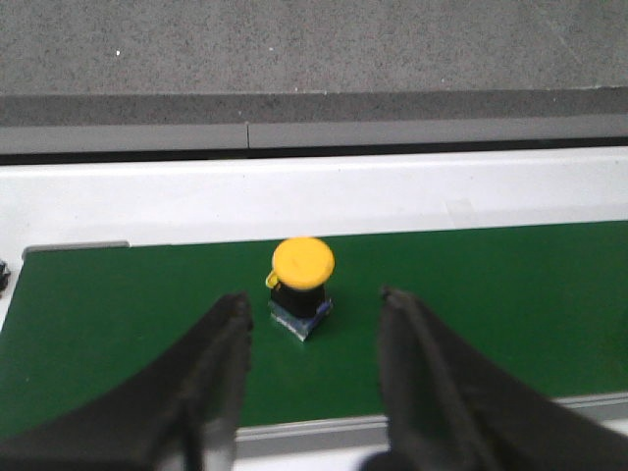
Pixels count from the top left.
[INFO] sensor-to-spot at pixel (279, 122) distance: 51 cm
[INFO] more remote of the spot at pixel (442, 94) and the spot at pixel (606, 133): The spot at pixel (606, 133)
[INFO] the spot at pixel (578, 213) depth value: 52 cm
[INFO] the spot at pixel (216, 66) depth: 50 cm
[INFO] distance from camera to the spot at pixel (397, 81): 50 cm
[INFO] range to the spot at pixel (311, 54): 52 cm
